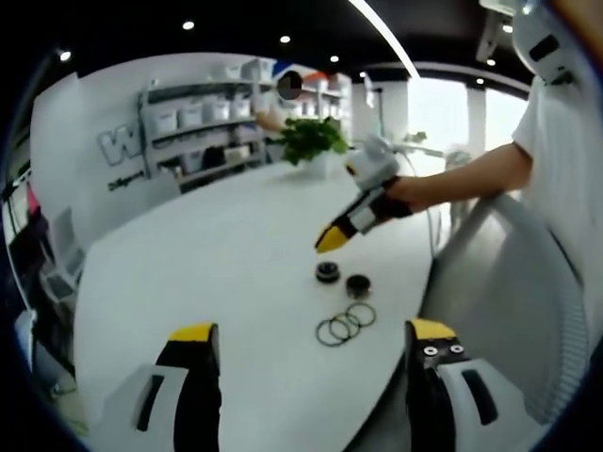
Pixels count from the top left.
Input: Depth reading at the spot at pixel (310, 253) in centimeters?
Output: 40.8 cm.
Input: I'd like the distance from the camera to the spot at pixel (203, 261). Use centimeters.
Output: 40.8 cm.
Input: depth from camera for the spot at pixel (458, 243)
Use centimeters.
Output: 29.9 cm.
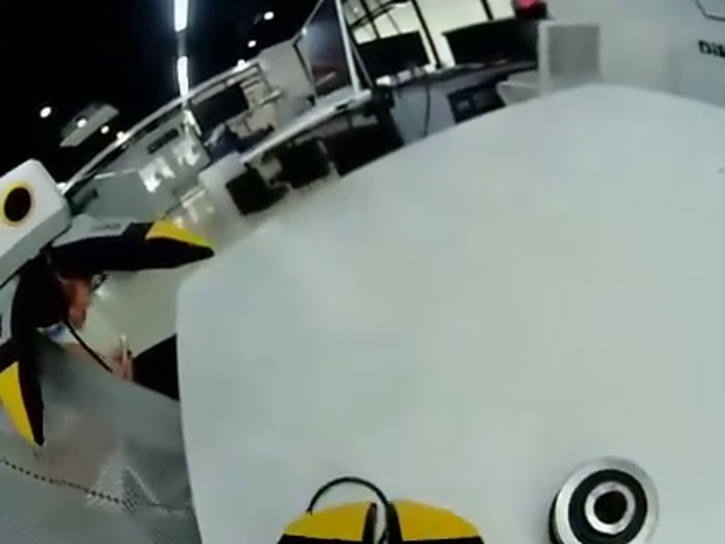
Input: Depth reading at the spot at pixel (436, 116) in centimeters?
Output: 195.8 cm.
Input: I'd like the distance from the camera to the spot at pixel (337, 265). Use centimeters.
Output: 32.2 cm.
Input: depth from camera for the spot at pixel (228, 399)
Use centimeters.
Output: 22.7 cm.
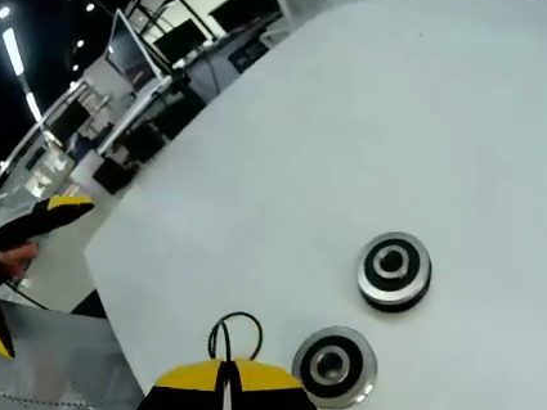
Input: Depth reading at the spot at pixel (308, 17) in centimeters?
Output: 141.5 cm.
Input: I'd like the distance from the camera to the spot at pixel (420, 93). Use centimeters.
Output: 24.5 cm.
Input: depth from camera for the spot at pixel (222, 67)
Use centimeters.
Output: 194.5 cm.
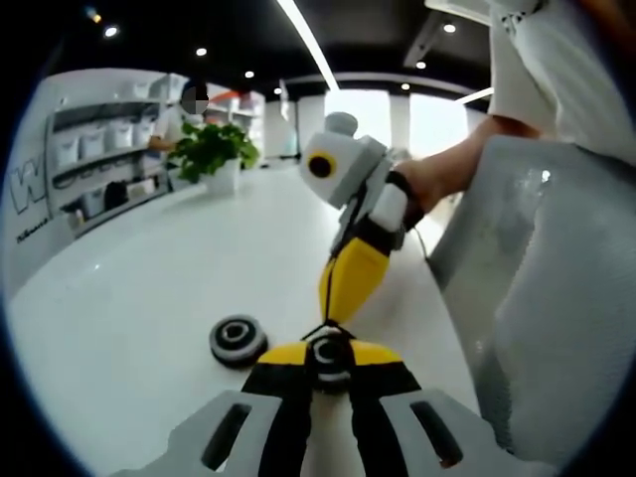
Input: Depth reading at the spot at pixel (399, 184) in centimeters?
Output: 14.7 cm.
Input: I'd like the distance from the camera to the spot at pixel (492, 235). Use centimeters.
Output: 17.2 cm.
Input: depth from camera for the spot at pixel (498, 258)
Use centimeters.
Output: 15.5 cm.
